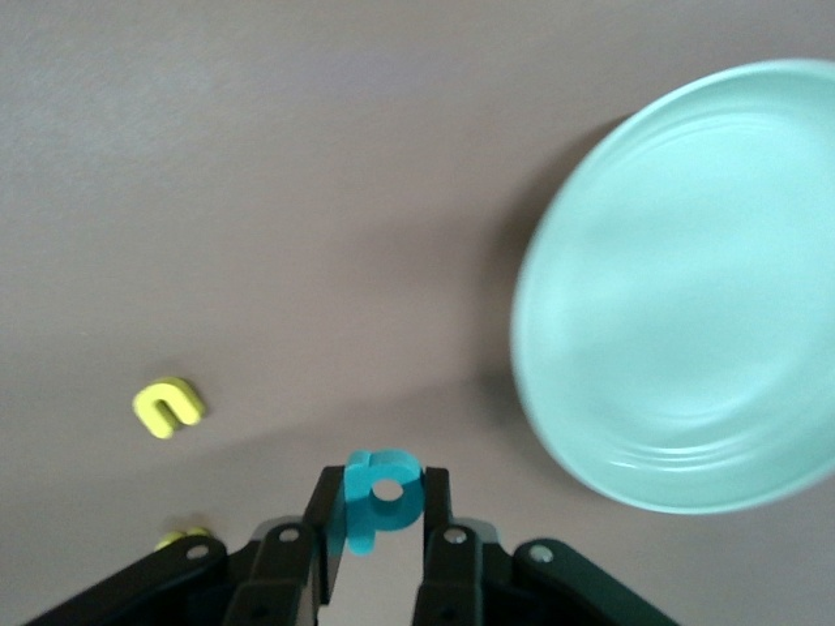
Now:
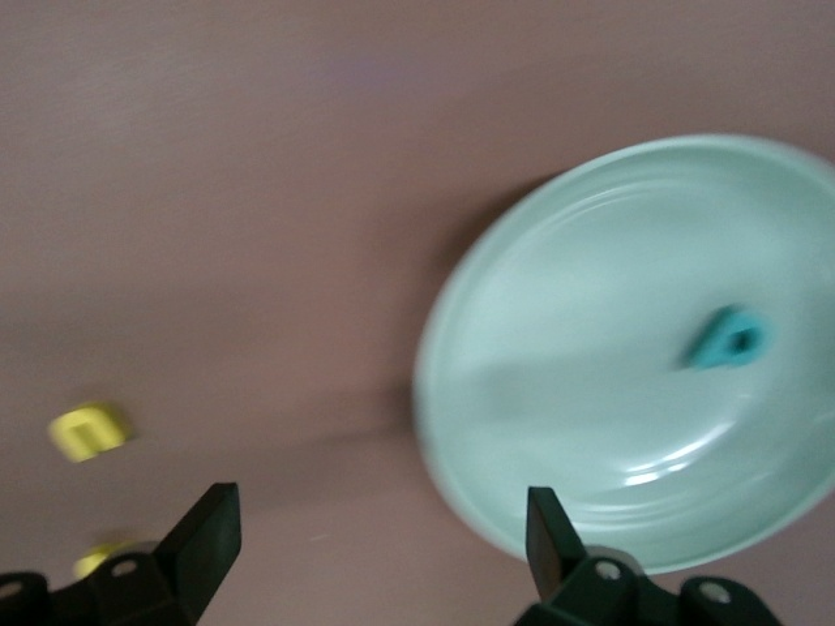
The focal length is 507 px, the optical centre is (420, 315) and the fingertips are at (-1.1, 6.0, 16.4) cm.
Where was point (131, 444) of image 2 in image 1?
[209, 418]
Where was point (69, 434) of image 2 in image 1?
[151, 409]
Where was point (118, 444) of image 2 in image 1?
[196, 418]
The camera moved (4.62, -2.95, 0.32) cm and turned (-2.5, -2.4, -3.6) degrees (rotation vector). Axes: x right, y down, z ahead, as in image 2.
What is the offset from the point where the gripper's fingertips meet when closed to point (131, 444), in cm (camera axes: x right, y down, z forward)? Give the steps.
Match in image 1: (209, 418)
Lens distortion: small
With the camera's turn undone = (209, 418) rotated by (2.5, 2.4, 3.6) degrees = (230, 381)
Parallax in x = 230 - 131 = 99 px
Pixels from centre = 230 - 420 = -190 px
Depth = (focal length · move right - pixels from centre · move ahead) / parallax = (507 · 4.62 - (-190) · 0.32) / 99 = (2342.34 - (-60.8)) / 99 = 2403.14 / 99 = 24.3 cm
Right of the camera ≈ -14.1 cm
Down from the camera ≈ 6.2 cm
Offset = (right, down, depth) - fingertips = (-14.1, 6.2, 24.3) - (-1.1, 6.0, 16.4) = (-13.0, 0.2, 7.9) cm
Between the fingers? no
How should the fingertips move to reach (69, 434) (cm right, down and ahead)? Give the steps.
Match in image 1: (151, 409)
Lens distortion: small
With the camera's turn undone = (151, 409) rotated by (2.5, 2.4, 3.6) degrees = (175, 369)
Parallax in x = 175 - 69 = 106 px
Pixels from centre = 175 - 420 = -245 px
Depth = (focal length · move right - pixels from centre · move ahead) / parallax = (507 · 4.62 - (-245) · 0.32) / 106 = (2342.34 - (-78.4)) / 106 = 2420.74 / 106 = 22.8 cm
Right of the camera ≈ -16.0 cm
Down from the camera ≈ 5.5 cm
Offset = (right, down, depth) - fingertips = (-16.0, 5.5, 22.8) - (-1.1, 6.0, 16.4) = (-14.9, -0.5, 6.4) cm
Between the fingers? no
